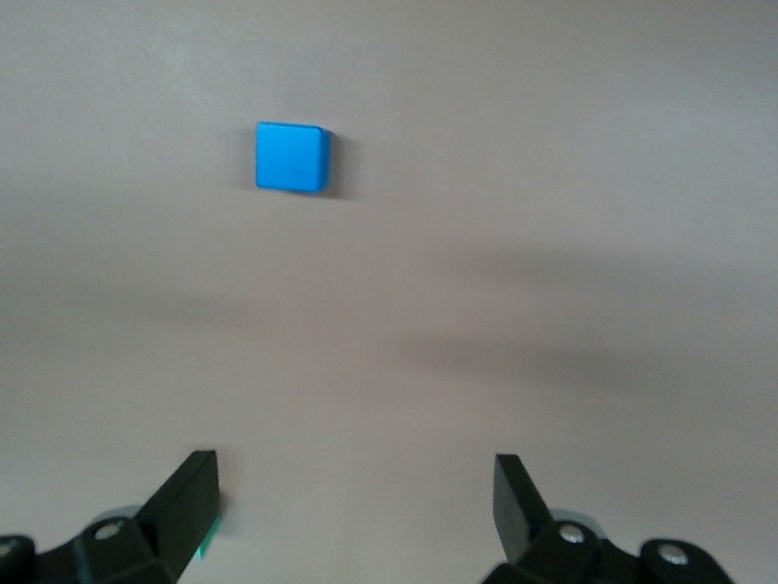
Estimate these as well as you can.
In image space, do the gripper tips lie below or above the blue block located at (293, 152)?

Below.

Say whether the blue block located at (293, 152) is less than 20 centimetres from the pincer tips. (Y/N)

N.

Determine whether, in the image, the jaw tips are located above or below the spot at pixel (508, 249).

Below.

